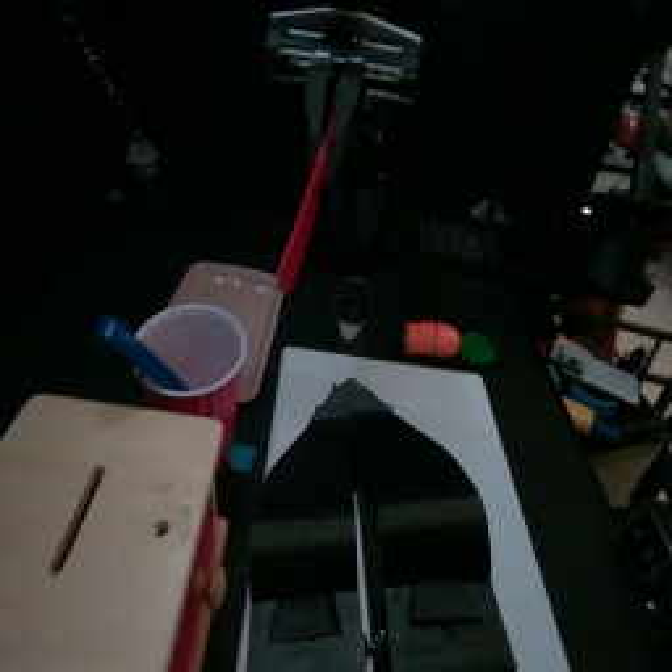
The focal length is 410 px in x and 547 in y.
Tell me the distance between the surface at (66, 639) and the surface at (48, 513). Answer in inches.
Around 2.5 inches
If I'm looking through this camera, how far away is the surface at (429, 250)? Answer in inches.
Around 29.2 inches
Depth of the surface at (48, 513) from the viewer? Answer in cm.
Around 23.2 centimetres
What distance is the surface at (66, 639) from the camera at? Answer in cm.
Around 19.4 centimetres
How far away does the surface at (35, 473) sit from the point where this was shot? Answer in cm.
Around 24.6 centimetres
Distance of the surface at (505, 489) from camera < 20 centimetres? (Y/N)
N
